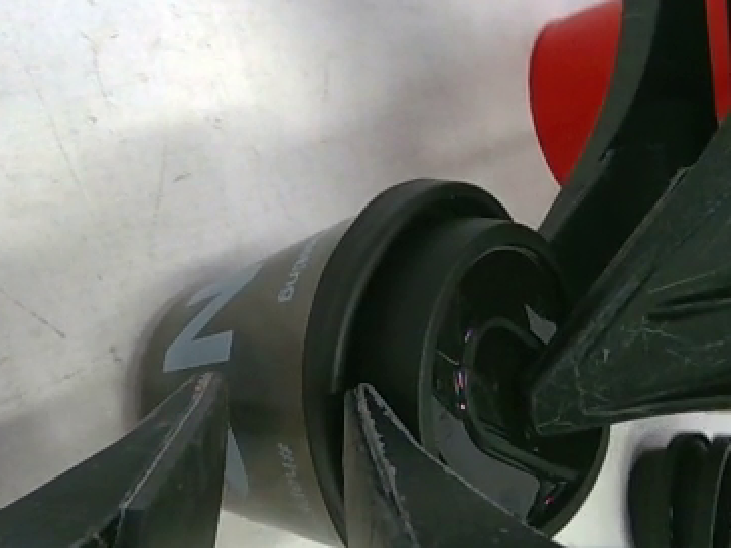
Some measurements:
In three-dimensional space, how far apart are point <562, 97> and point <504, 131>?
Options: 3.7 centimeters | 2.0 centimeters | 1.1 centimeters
3.7 centimeters

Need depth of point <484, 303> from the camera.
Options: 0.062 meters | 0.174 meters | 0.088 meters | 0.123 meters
0.174 meters

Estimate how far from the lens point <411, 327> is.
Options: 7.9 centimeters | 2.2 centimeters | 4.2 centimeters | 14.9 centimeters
14.9 centimeters

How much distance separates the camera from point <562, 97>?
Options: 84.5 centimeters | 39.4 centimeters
39.4 centimeters

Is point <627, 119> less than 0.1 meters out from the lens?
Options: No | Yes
No

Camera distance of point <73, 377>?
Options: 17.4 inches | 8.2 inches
8.2 inches

